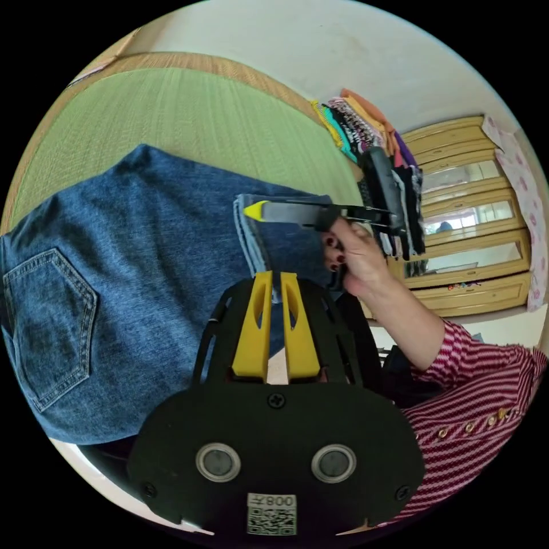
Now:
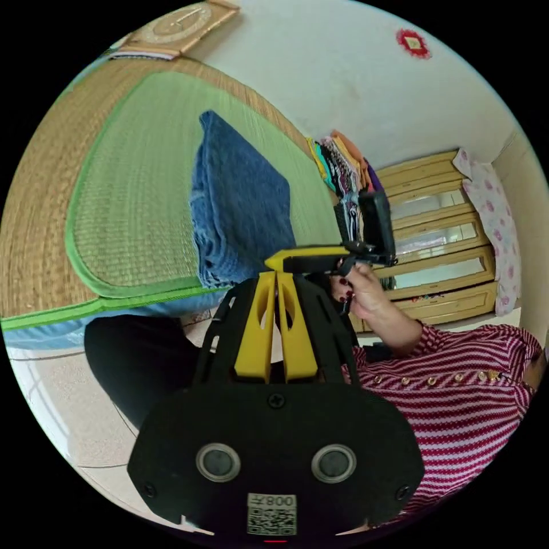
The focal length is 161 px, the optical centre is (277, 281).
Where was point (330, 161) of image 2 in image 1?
[346, 126]
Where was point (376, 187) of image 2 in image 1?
[403, 153]
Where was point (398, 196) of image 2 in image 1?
[429, 164]
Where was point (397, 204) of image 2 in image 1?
[428, 174]
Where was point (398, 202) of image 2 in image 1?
[429, 171]
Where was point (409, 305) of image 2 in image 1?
[443, 292]
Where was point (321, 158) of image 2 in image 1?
[333, 123]
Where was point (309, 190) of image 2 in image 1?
[320, 165]
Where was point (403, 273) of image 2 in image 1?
[435, 256]
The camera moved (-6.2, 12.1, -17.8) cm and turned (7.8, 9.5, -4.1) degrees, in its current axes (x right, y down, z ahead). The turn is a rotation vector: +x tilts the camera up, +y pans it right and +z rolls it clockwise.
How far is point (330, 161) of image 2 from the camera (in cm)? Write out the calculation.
Match in image 1: (346, 126)
Lens distortion: too large to triangulate
Depth by eye ≈ 88.9 cm
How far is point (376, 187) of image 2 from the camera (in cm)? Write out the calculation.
Match in image 1: (403, 153)
Lens distortion: too large to triangulate
Depth by eye ≈ 108.7 cm
